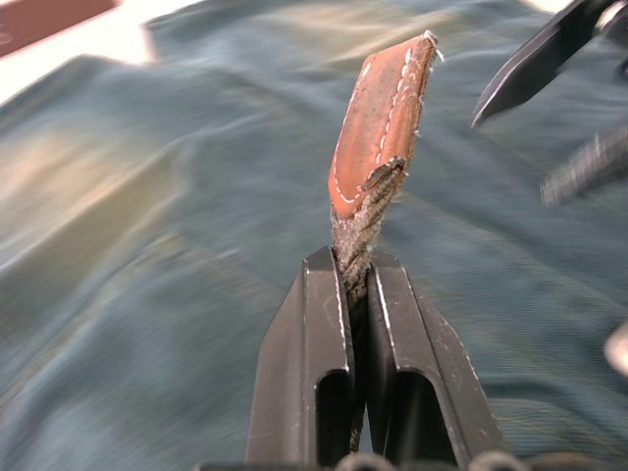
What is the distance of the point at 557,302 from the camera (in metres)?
0.151

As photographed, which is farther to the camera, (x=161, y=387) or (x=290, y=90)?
(x=290, y=90)

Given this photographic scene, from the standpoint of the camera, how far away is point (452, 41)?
29.4 centimetres

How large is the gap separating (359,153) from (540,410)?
110mm

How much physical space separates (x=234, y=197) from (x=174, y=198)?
36 mm

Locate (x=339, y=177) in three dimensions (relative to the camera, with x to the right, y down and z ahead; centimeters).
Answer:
(0.6, -1.2, 8.4)

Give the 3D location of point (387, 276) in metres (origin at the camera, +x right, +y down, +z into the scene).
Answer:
(0.014, 0.009, 0.076)

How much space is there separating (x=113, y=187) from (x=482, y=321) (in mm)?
213

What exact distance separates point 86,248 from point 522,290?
210 millimetres

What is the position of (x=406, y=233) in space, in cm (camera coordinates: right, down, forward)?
(4.4, 0.0, 18.3)

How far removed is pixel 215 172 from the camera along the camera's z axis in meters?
0.228

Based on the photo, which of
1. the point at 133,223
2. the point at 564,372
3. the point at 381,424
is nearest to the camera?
the point at 381,424

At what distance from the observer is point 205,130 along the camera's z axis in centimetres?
25.3

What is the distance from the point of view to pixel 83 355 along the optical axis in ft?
0.529

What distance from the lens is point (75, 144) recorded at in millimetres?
266

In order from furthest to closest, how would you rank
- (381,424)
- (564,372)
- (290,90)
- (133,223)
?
(290,90), (133,223), (564,372), (381,424)

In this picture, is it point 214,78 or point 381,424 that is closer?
point 381,424

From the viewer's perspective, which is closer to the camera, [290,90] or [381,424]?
[381,424]

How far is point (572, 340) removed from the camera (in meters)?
0.140

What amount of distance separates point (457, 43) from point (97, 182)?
273 mm

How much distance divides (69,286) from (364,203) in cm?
17.4

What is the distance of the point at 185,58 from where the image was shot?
31.3 cm

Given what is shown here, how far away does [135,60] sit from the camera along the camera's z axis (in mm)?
326
